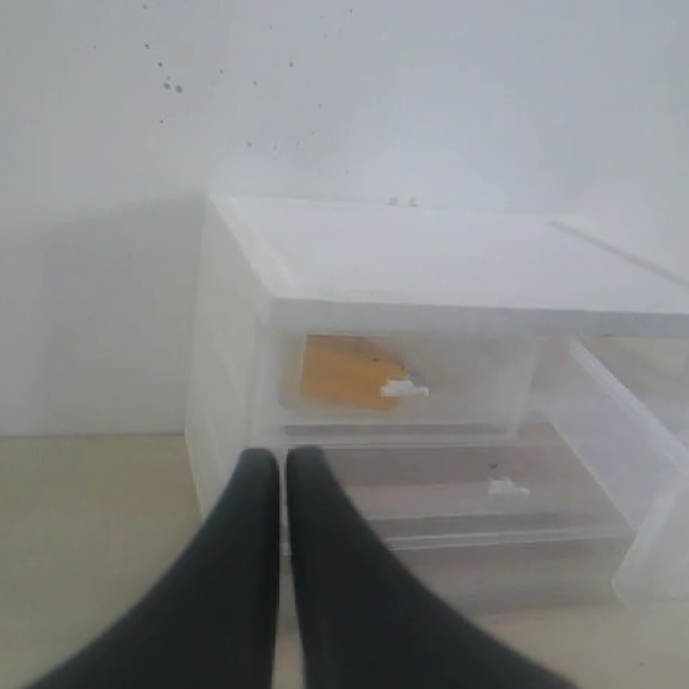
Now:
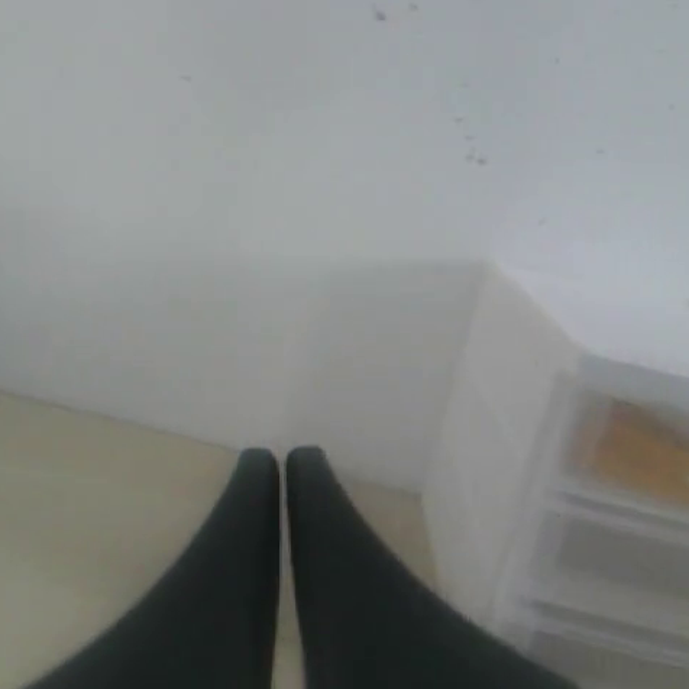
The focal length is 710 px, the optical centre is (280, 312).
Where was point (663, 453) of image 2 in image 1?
[361, 369]
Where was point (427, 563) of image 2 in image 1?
[190, 500]
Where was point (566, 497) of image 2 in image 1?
[283, 428]
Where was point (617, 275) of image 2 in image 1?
[324, 191]
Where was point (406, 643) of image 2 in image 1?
on the gripper
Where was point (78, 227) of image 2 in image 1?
out of view
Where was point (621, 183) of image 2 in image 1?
[312, 101]
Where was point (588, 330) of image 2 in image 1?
[281, 268]
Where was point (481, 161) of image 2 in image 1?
[174, 93]
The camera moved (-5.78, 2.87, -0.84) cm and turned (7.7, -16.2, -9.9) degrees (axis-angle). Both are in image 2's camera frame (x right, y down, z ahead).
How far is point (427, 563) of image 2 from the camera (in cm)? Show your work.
In image 1: (190, 500)
Lens distortion: small
With the camera's turn undone = (190, 500) rotated by (-7.7, 16.2, 9.9) degrees = (351, 604)
Disparity in x = 351 - 427 = -76 px
Pixels from centre = 351 - 280 = 71 px
Depth = (focal length · move right - pixels from centre · move ahead) / disparity = (710 · (-5.78) - 71 · (-0.84)) / (-76) = (-4103.8 - (-59.64)) / (-76) = -4044.16 / (-76) = 53.2 cm
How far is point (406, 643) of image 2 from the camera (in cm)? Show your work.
In image 1: it moves with the camera, so can't triangulate
Estimated depth ≈ 6.4 cm
